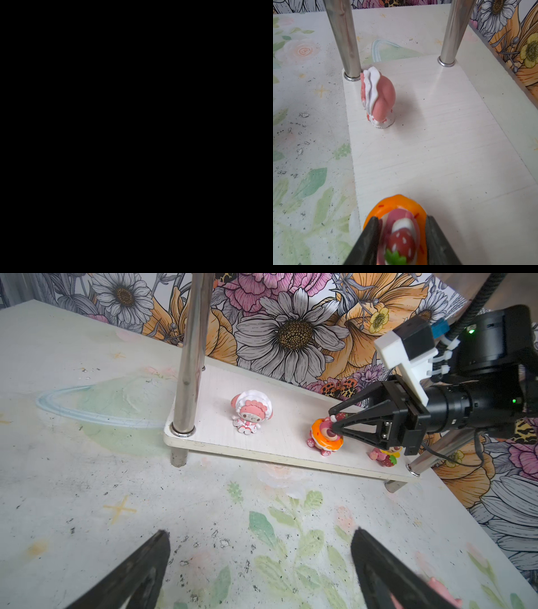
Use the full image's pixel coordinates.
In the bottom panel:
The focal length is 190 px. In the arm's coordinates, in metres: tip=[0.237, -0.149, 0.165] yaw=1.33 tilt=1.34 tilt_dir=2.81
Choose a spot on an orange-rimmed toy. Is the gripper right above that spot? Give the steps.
Orange-rimmed toy: pixel (322, 436)
Going straight down, the gripper lands at: (201, 607)
Gap right in the image ≈ 0.126 m
Gap up in the image ≈ 0.185 m
Image right, in the arm's axes = (cos(yaw), sin(yaw)) = (cos(1.33), sin(1.33)) = (0.238, 0.971)
Image up, in the arm's axes = (-sin(yaw), cos(yaw)) = (-0.971, 0.238)
Move = gap right × image right + gap up × image up = 0.126 × (0.238, 0.971) + 0.185 × (-0.971, 0.238) = (-0.150, 0.166) m
Goal = tip + move = (0.237, -0.149) + (-0.150, 0.166) = (0.087, 0.017) m
Length of the move = √((-0.150)² + 0.166²) = 0.224 m
Lined up (within 0.02 m)? 0.224 ≥ 0.02, so no
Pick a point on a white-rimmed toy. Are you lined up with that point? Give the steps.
White-rimmed toy: pixel (252, 412)
Going straight down, the gripper lands at: (201, 607)
Gap right in the image ≈ 0.006 m
Gap up in the image ≈ 0.169 m
Image right, in the arm's axes = (cos(yaw), sin(yaw)) = (cos(1.33), sin(1.33)) = (0.238, 0.971)
Image up, in the arm's axes = (-sin(yaw), cos(yaw)) = (-0.971, 0.238)
Move = gap right × image right + gap up × image up = 0.006 × (0.238, 0.971) + 0.169 × (-0.971, 0.238) = (-0.163, 0.046) m
Goal = tip + move = (0.237, -0.149) + (-0.163, 0.046) = (0.074, -0.103) m
Length of the move = √((-0.163)² + 0.046²) = 0.169 m
Lined up (within 0.02 m)? 0.169 ≥ 0.02, so no
